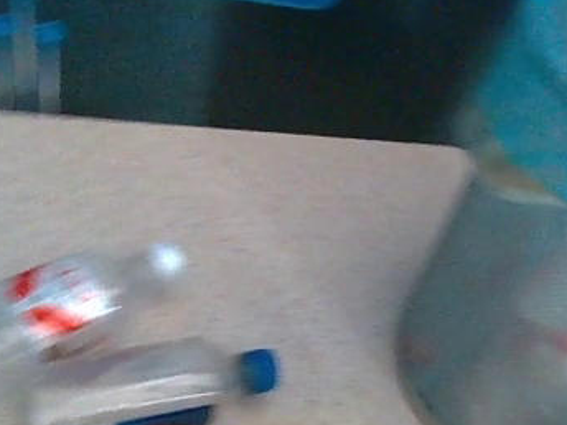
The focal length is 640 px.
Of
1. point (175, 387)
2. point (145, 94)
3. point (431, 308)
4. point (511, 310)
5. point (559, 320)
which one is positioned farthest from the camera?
point (145, 94)

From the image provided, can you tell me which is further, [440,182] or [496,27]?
[440,182]

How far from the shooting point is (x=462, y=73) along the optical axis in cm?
68.9

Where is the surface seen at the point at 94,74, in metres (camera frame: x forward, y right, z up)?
(0.611, -0.168, 0.123)

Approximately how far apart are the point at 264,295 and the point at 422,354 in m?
0.143

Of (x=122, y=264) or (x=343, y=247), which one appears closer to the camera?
(x=122, y=264)

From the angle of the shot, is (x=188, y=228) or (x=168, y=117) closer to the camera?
(x=188, y=228)

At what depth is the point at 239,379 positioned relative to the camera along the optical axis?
438mm

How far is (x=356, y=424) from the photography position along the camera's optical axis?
46.5 cm

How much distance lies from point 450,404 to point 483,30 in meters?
0.402

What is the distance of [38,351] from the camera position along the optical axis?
39.9cm

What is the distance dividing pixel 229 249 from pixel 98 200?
11.8 cm

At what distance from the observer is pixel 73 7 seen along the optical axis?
564 millimetres

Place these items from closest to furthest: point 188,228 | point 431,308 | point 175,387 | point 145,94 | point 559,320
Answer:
point 559,320
point 175,387
point 431,308
point 188,228
point 145,94

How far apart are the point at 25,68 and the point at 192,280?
9.57 inches

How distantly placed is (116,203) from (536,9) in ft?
1.221

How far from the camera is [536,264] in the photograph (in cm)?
33.4

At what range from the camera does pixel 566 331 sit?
336 millimetres

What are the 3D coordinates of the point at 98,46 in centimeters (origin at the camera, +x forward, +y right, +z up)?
(59.2, -16.0, 14.4)

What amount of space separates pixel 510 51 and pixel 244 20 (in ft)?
1.008

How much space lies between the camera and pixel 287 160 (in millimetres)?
668

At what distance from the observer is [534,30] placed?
0.333 m

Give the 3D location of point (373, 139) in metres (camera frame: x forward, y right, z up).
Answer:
(0.731, 0.103, 0.083)
